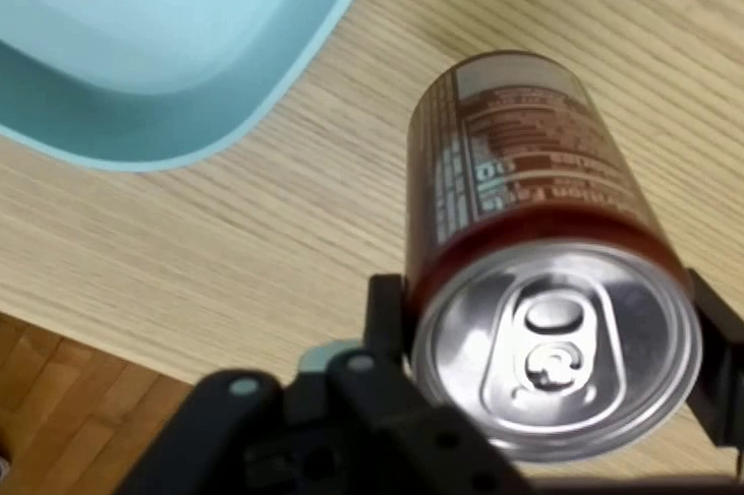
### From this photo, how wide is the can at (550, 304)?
2.0 inches.

